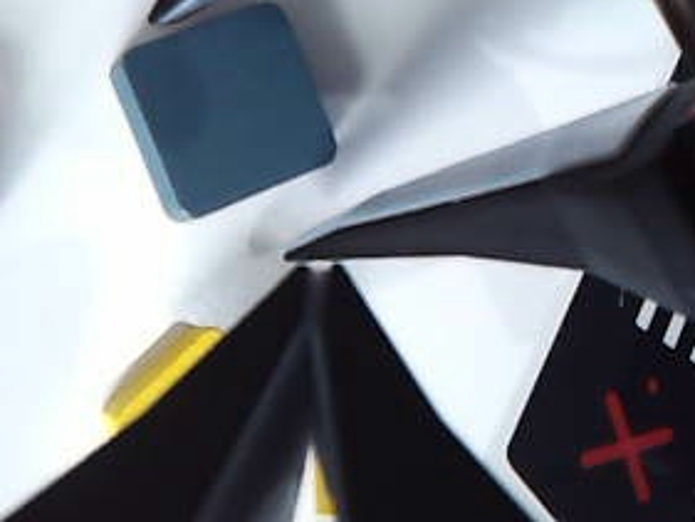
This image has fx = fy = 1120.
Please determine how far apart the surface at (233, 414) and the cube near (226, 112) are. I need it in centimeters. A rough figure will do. 14
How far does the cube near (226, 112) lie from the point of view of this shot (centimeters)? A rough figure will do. 22
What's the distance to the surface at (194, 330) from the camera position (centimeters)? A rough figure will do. 21
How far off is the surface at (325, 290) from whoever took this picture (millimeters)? 112
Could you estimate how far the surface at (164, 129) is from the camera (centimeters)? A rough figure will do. 21
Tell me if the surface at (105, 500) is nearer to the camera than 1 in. No
